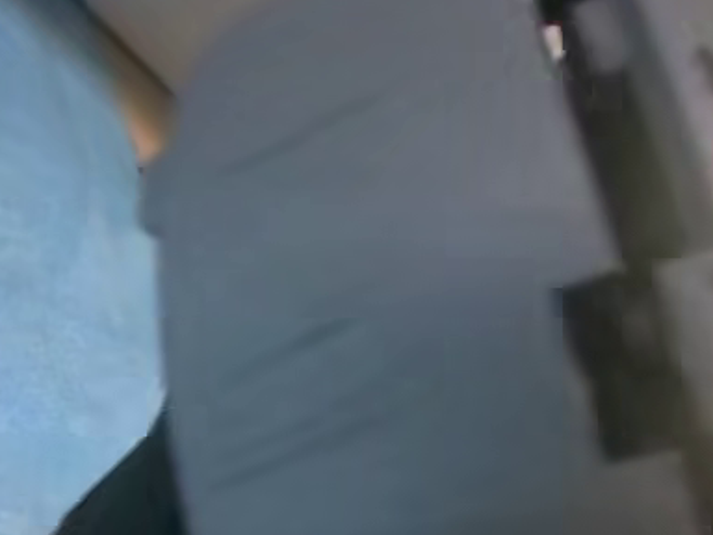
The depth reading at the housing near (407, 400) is 6.3 cm.
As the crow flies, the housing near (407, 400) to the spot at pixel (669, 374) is 2.2 cm.
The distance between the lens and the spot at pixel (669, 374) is 5.8 cm.
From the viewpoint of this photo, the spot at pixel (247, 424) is 6.7 cm away.
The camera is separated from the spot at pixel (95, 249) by 37.1 cm.
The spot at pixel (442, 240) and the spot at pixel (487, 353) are 1.1 cm apart.
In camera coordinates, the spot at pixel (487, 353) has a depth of 6.2 cm.
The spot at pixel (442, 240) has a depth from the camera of 6.5 cm.
